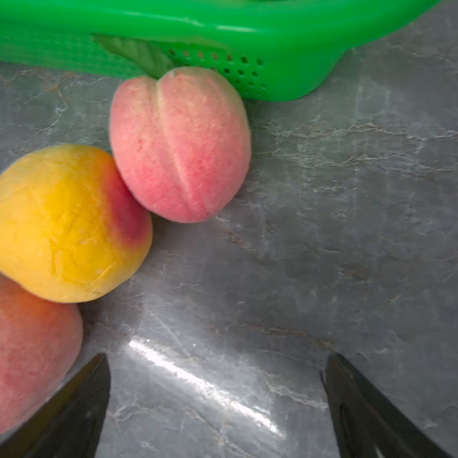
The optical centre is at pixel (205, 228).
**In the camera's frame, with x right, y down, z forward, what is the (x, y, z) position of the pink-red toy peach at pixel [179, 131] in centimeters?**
[-1.5, -3.8, 11.2]

